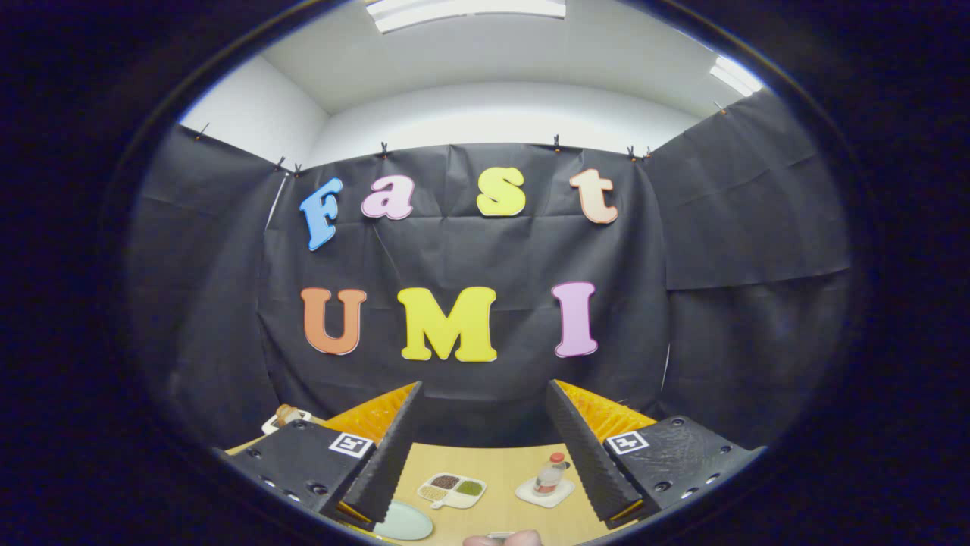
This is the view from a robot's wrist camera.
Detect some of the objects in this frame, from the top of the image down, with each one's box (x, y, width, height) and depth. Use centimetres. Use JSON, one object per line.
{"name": "yellow letter", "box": [477, 167, 49, 49], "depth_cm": 90.5}
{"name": "pink letter", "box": [570, 169, 48, 55], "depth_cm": 88.1}
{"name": "pink letter", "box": [361, 175, 54, 45], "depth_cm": 89.6}
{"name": "blue letter", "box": [299, 177, 44, 74], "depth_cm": 88.2}
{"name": "pink letter", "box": [552, 282, 46, 76], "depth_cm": 82.6}
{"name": "yellow letter", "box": [398, 287, 99, 75], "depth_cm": 82.4}
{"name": "orange letter", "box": [301, 287, 65, 68], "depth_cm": 80.5}

